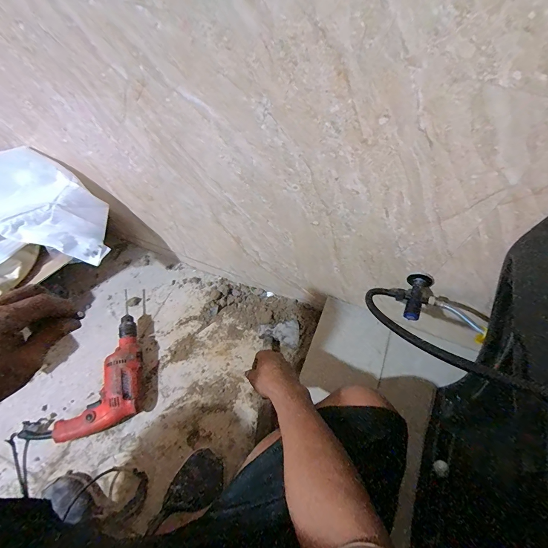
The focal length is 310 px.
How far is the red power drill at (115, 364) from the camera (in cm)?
73.9
